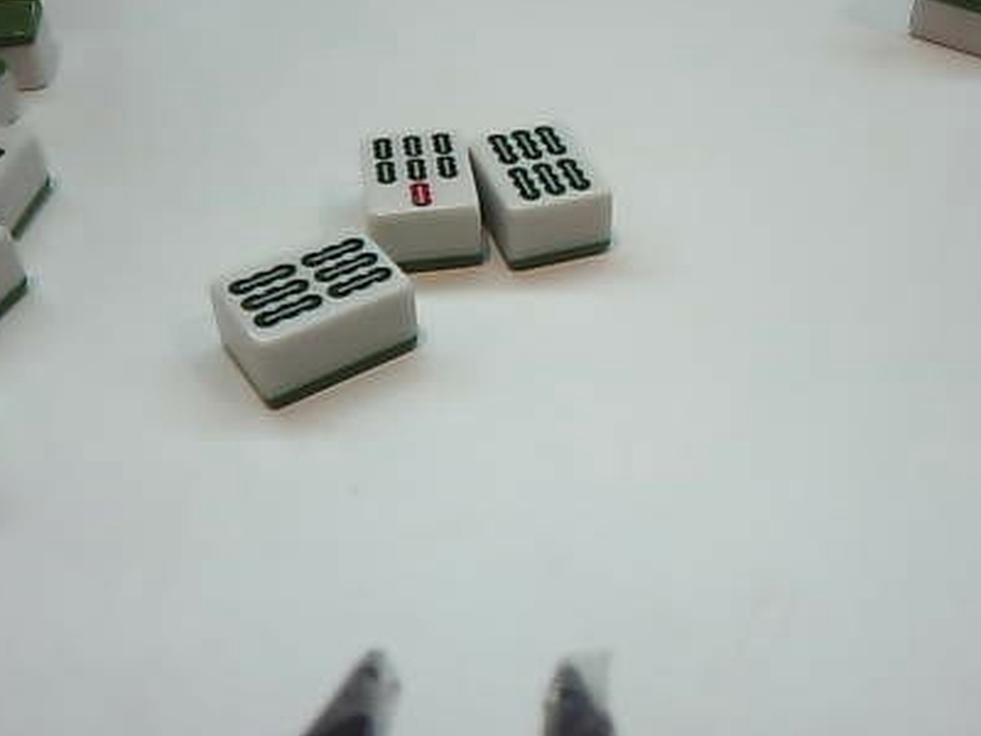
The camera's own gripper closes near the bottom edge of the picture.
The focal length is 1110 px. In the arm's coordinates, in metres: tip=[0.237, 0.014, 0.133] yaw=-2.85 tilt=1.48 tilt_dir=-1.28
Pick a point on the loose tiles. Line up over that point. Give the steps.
Loose tiles: at (420, 229)
Where the gripper would land: below the image
Offset right in the image ≈ -0.038 m
Offset up in the image ≈ 0.214 m
Image right, in the arm's axes = (cos(yaw), sin(yaw)) = (cos(-2.85), sin(-2.85)) = (-0.958, -0.287)
Image up, in the arm's axes = (-sin(yaw), cos(yaw)) = (0.287, -0.958)
Move = offset right × image right + offset up × image up = -0.038 × (-0.958, -0.287) + 0.214 × (0.287, -0.958) = (0.098, -0.194) m
Target = tip + move = (0.237, 0.014) + (0.098, -0.194) = (0.335, -0.180) m
Distance to move = √(0.098² + (-0.194)²) = 0.217 m
Lined up already (within 0.02 m)? 0.217 ≥ 0.02, so no
